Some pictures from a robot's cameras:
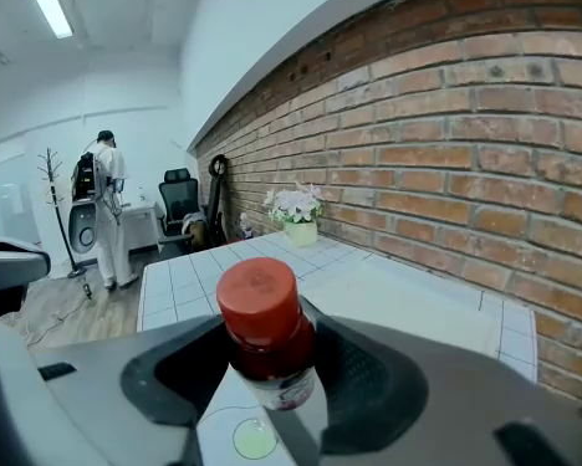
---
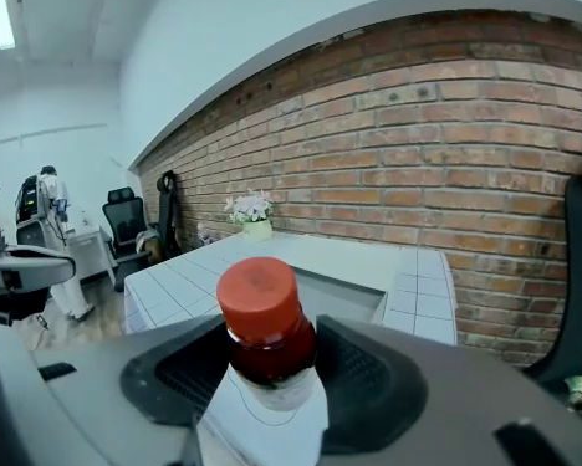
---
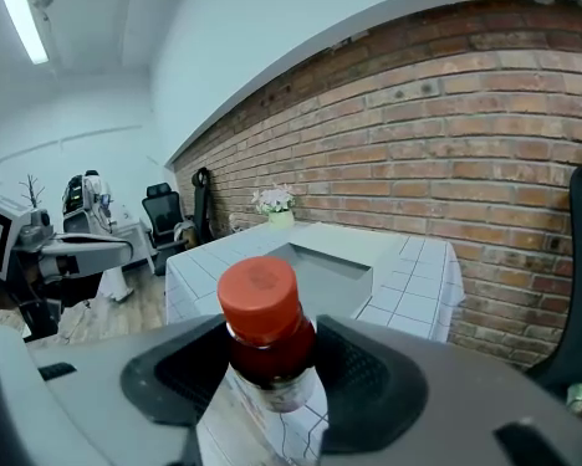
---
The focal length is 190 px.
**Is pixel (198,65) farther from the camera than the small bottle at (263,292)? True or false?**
true

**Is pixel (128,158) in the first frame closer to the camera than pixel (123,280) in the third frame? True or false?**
false

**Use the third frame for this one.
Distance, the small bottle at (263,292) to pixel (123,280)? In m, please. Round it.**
approximately 2.5 m

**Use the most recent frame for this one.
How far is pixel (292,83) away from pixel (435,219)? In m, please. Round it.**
approximately 0.8 m

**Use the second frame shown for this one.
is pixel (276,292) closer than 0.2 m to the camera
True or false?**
true

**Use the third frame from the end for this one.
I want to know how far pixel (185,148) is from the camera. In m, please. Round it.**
approximately 2.3 m

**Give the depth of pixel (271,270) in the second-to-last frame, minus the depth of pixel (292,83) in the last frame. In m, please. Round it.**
-0.6 m

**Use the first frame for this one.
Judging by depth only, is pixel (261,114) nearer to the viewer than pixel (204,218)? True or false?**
true

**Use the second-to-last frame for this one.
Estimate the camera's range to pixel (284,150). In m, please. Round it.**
approximately 0.7 m

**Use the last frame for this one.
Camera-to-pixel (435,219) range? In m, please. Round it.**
approximately 0.5 m

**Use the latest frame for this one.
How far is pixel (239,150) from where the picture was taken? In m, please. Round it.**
approximately 1.1 m

